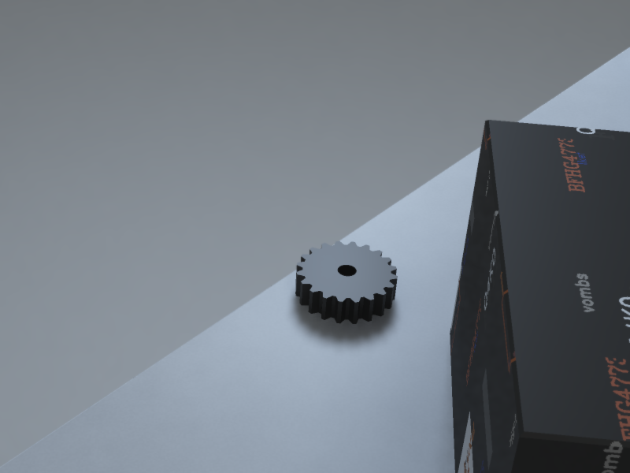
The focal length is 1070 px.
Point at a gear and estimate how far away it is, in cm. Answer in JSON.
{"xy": [346, 282], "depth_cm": 34.6}
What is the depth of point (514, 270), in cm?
23.8
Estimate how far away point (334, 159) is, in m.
2.068
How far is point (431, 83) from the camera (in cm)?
236.0
